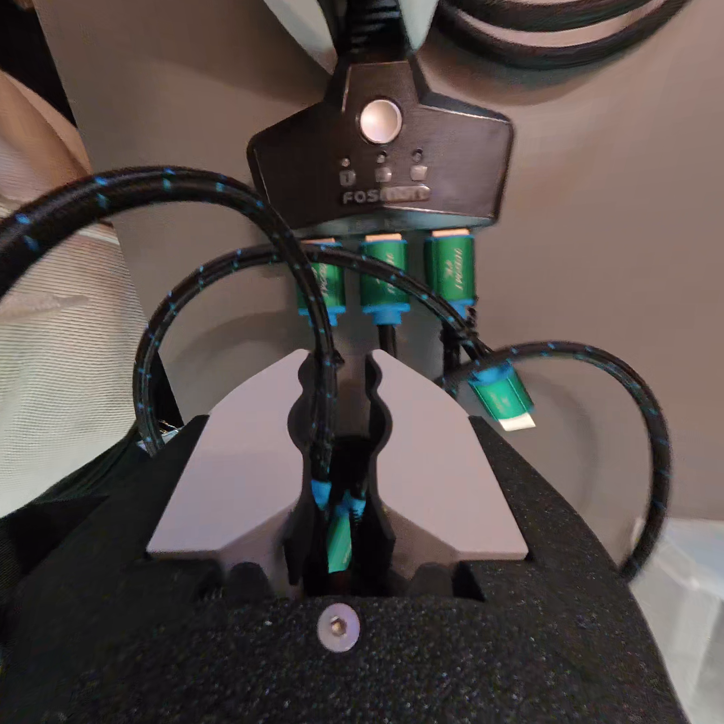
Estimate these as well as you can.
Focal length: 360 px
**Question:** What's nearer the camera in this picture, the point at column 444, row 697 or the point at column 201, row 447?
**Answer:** Of the point at column 444, row 697 and the point at column 201, row 447, the camera is closer to the point at column 444, row 697.

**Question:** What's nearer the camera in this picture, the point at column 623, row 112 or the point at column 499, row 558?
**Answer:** Of the point at column 623, row 112 and the point at column 499, row 558, the camera is closer to the point at column 499, row 558.

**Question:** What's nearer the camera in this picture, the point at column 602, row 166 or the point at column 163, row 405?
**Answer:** Of the point at column 602, row 166 and the point at column 163, row 405, the camera is closer to the point at column 602, row 166.

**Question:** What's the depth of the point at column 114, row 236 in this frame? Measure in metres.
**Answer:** Seen from the camera, the point at column 114, row 236 lies at a depth of 0.181 metres.

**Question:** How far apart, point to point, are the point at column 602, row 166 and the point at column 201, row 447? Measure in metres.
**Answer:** A string stretched from the point at column 602, row 166 to the point at column 201, row 447 would measure 0.187 metres.

